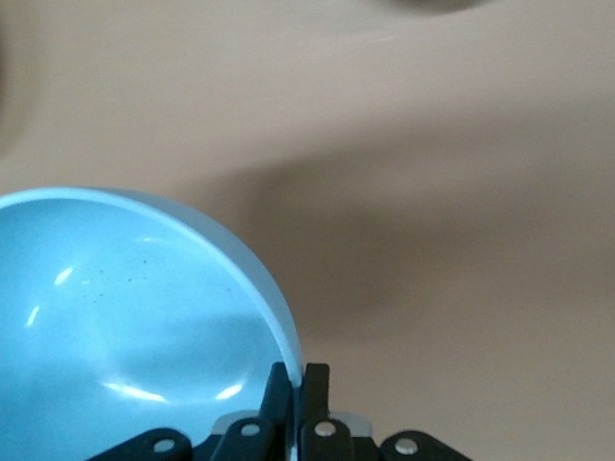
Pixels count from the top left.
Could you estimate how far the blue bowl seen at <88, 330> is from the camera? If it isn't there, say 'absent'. 20.3cm
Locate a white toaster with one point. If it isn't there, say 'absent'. absent
